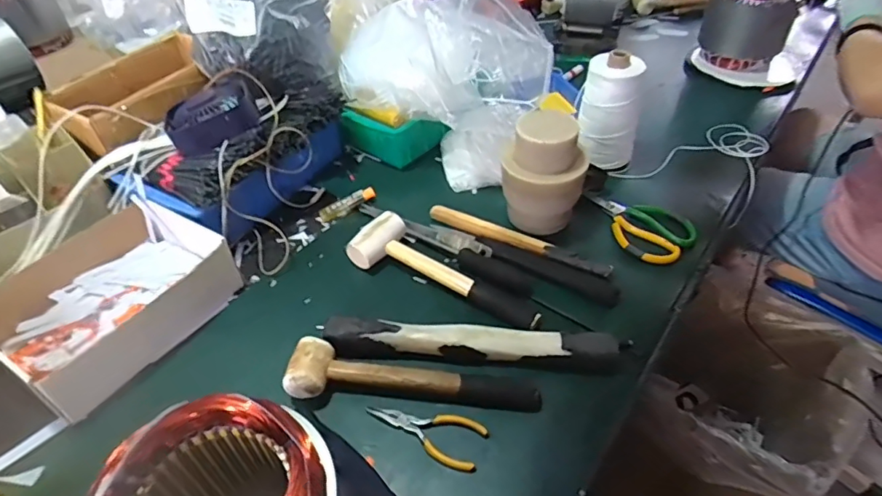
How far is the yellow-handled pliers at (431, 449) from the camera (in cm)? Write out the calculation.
Opposite edges: (366, 408), (476, 469)
Physical size across the line of sight ≈ 12.6 cm
Apparent size = sqrt((476 - 366)^2 + (469 - 408)^2) = 126 px
Focal length ≈ 530 px
Distance from the camera = focal length * physical size / apparent size = 530 * 12.6 / 126 = 53.0 cm
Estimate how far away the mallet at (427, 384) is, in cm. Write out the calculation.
Opposite edges: (282, 376), (539, 391)
Physical size across the line of sight ≈ 26.5 cm
Apparent size = sqrt((539 - 282)^2 + (391 - 376)^2) = 257 px
Distance from the camera = focal length * physical size / apparent size = 530 * 26.5 / 257 = 54.6 cm
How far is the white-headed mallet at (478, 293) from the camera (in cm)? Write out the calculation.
Opposite edges: (348, 241), (540, 314)
Physical size across the line of sight ≈ 25.5 cm
Apparent size = sqrt((540 - 348)^2 + (314 - 241)^2) = 205 px
Distance from the camera = focal length * physical size / apparent size = 530 * 25.5 / 205 = 65.9 cm
